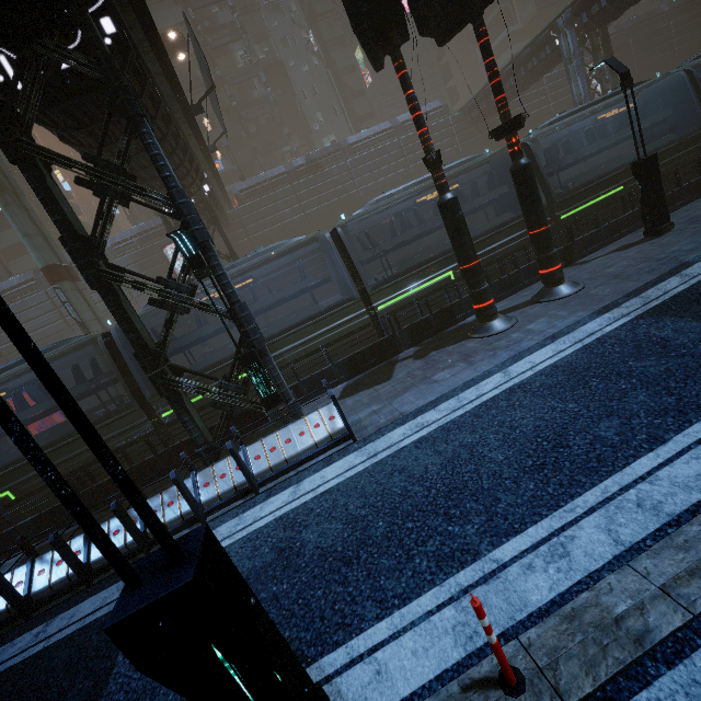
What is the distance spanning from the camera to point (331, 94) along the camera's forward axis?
148 ft

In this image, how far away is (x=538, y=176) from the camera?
1387 centimetres

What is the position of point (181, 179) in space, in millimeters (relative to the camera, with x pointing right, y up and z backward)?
(-8200, 8306, -16984)

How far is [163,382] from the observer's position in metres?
8.92

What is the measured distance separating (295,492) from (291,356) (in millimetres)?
6258

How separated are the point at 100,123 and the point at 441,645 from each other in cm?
1441

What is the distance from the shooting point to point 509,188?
14.9 meters

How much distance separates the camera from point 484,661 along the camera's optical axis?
3072 millimetres

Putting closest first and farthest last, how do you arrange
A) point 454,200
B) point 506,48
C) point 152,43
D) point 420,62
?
point 454,200
point 152,43
point 420,62
point 506,48

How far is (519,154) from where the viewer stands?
9586 mm

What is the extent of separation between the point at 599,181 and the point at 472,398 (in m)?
12.7

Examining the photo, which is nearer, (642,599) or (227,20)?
(642,599)

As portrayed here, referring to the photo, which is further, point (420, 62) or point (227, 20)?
point (420, 62)

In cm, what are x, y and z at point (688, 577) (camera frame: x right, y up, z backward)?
(289, -194, -300)

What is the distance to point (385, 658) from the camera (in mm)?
3451

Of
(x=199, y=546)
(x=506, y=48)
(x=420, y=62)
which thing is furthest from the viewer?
(x=506, y=48)

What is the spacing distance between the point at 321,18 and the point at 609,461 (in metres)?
60.6

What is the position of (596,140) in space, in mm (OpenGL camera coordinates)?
(10101, 8617, -14398)

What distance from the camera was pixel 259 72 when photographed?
135 ft

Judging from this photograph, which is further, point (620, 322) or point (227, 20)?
point (227, 20)

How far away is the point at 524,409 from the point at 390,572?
3.57m

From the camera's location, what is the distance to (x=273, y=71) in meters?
44.8

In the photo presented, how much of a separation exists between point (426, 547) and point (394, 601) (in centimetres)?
75
